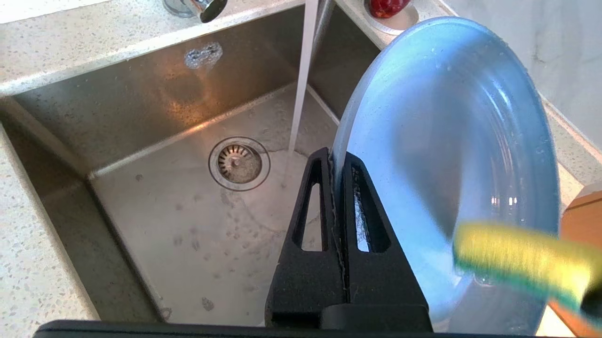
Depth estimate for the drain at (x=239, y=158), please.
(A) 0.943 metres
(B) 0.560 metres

(B) 0.560 metres

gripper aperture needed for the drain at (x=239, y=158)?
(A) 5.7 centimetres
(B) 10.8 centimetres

(B) 10.8 centimetres

